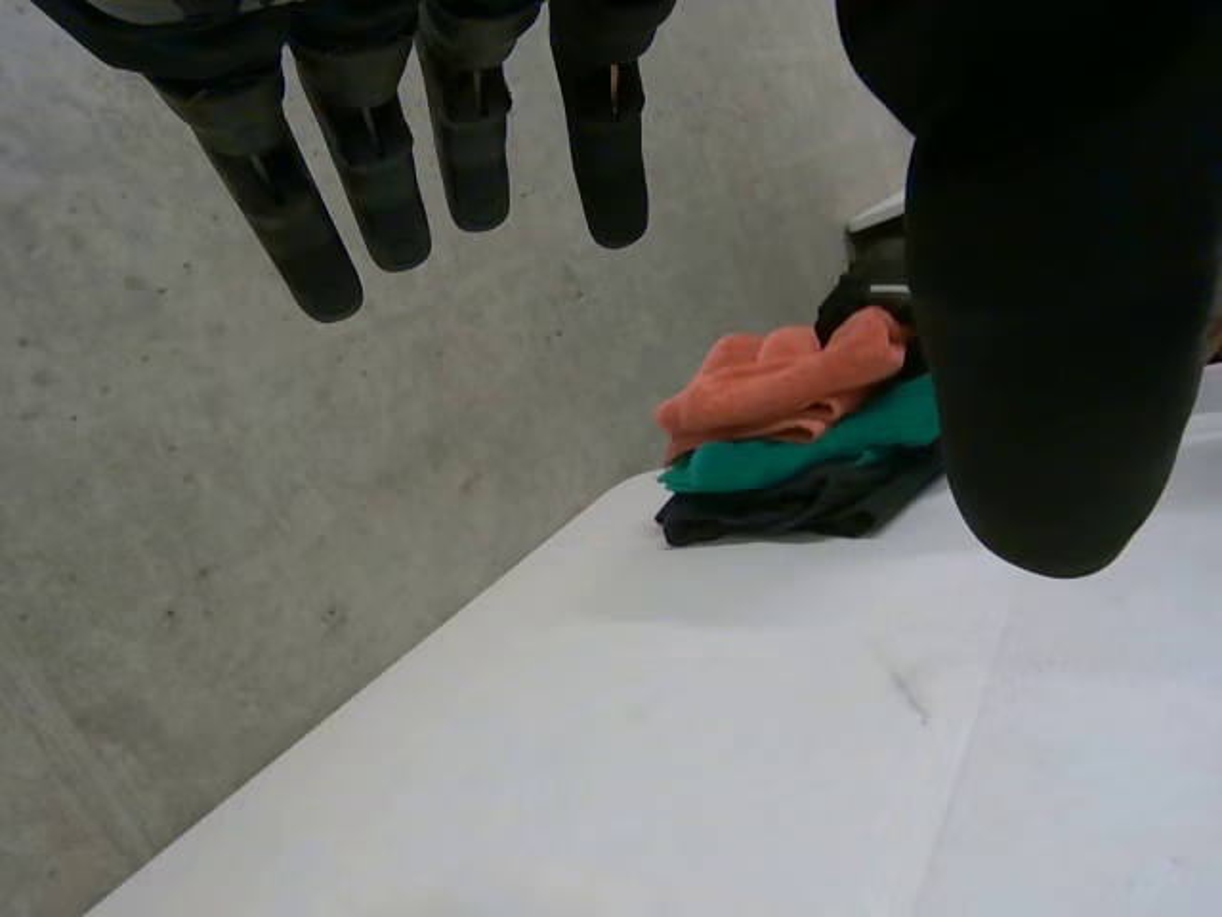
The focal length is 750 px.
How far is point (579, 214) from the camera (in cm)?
102.6
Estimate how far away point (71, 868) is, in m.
0.527
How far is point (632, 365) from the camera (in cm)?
106.7
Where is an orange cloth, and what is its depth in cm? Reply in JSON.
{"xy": [785, 383], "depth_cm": 56.2}
